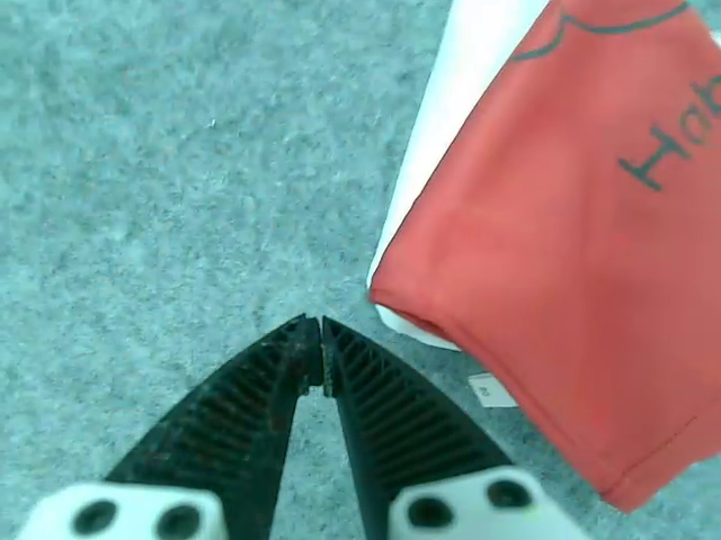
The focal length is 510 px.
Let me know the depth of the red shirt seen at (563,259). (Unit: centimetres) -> 16.7 cm, roughly.
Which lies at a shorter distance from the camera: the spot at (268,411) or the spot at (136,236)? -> That's the spot at (268,411).
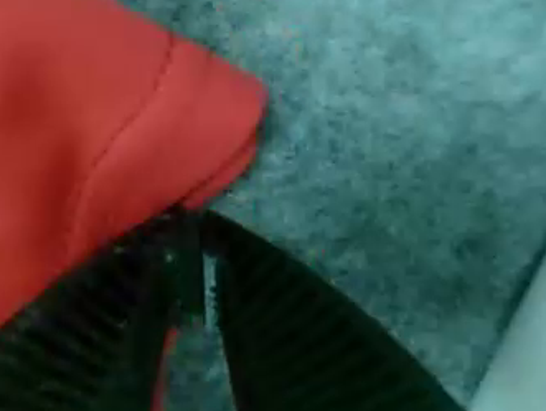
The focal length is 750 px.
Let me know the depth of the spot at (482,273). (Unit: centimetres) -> 13.1 cm, roughly.
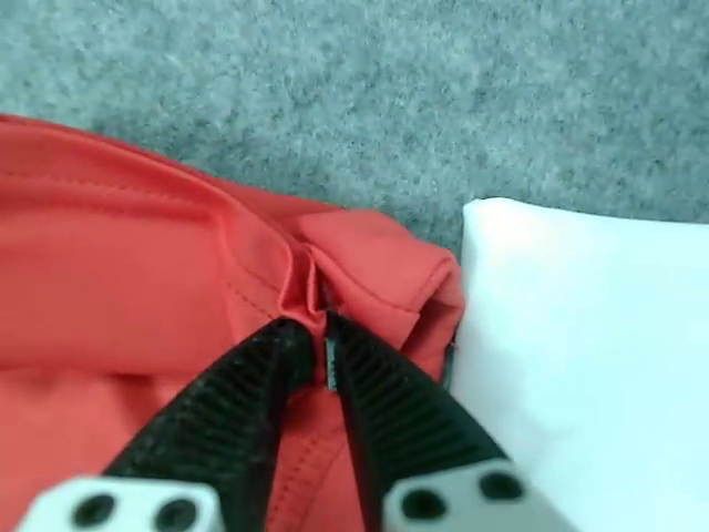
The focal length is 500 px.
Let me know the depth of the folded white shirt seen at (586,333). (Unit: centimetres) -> 12.0 cm, roughly.
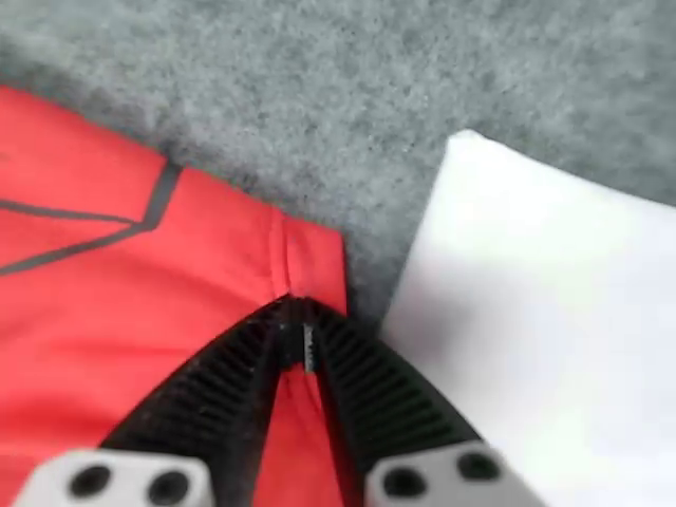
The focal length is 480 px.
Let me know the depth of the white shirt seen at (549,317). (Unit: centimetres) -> 11.3 cm, roughly.
